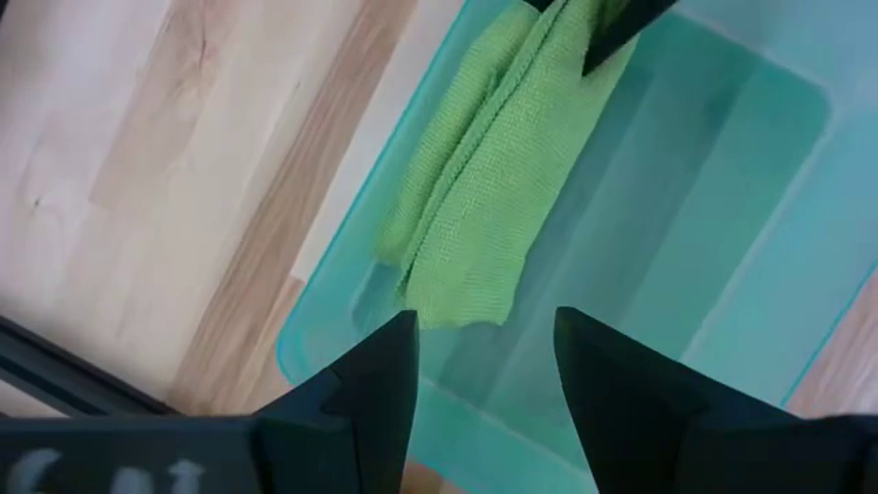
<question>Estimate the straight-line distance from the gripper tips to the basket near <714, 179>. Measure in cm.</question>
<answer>Around 18.5 centimeters to the basket near <714, 179>.</answer>
